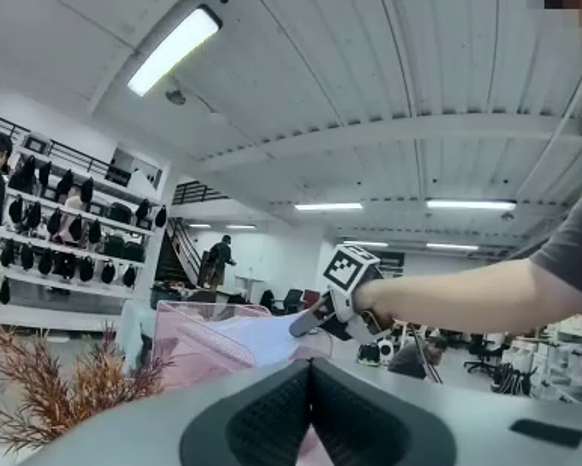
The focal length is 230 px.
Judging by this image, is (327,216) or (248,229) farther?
(248,229)

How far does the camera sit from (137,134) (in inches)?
114.65

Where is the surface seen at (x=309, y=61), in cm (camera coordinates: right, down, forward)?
(13.0, -140.3, 162.9)

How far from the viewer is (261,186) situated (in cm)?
435.1

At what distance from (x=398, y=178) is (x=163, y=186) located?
351.2 centimetres

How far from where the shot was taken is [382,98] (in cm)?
183.5

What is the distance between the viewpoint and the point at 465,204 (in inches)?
101.22

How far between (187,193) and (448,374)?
7.144 meters

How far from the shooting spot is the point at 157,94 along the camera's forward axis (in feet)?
7.179

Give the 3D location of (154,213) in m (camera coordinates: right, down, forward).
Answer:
(-1.833, -0.285, 2.855)

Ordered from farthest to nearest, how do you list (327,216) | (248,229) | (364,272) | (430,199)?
(248,229) > (327,216) > (430,199) > (364,272)

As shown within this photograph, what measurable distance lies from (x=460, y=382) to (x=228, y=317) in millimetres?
3743

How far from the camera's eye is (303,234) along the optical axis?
203.83 inches

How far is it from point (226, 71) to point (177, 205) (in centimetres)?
524.5

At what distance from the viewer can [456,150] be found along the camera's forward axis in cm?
216.5

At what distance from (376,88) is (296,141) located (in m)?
1.136

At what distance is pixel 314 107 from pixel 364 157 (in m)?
1.005

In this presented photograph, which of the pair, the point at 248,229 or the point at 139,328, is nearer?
the point at 139,328

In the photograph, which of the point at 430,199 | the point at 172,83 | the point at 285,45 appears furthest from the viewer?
the point at 430,199

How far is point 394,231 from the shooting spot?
5034mm

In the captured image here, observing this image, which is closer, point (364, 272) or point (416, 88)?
point (364, 272)

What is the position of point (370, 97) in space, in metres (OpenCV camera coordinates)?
(0.699, -1.257, 1.863)

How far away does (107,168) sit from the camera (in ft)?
22.814
